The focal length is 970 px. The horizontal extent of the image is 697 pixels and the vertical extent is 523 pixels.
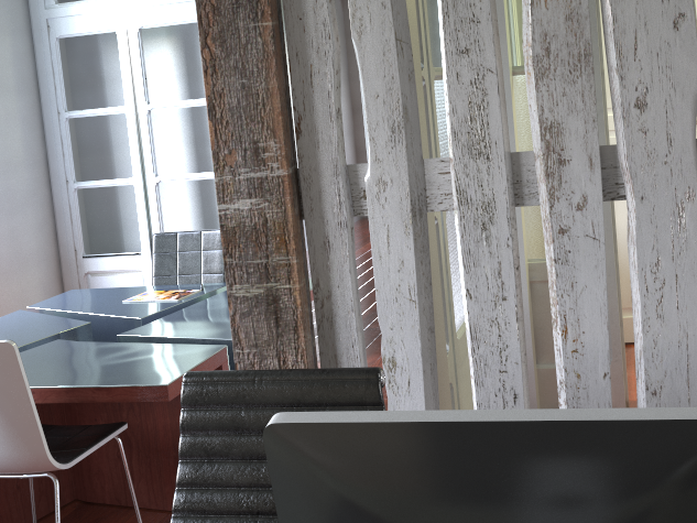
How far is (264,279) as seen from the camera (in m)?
2.24

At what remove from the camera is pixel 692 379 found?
2.05 meters

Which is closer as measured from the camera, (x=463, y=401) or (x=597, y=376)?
(x=597, y=376)

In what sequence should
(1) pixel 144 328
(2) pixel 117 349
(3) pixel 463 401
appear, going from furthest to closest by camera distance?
1. (1) pixel 144 328
2. (2) pixel 117 349
3. (3) pixel 463 401

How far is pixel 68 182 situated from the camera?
6031 mm

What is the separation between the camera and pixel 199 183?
6.17m

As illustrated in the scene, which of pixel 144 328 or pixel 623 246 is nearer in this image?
pixel 144 328

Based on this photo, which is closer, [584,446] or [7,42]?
[584,446]

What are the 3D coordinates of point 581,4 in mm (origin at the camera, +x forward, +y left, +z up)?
(1961, -483, 531)

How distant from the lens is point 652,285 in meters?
2.03

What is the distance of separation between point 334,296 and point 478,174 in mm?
436

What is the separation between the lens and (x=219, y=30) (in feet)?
7.07

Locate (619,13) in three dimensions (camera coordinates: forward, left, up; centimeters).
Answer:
(194, -56, 51)

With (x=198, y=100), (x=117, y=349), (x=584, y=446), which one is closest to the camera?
(x=584, y=446)

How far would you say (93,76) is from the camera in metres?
6.25

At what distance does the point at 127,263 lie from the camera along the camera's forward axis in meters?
6.02

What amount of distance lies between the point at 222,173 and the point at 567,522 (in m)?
1.42

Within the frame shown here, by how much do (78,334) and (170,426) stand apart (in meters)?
0.78

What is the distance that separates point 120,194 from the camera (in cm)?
635

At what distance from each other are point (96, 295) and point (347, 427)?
427 centimetres

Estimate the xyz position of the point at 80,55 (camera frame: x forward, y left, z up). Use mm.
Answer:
(6247, 1707, 1317)

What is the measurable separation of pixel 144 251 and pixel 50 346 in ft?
6.41

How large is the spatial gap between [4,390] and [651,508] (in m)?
2.51
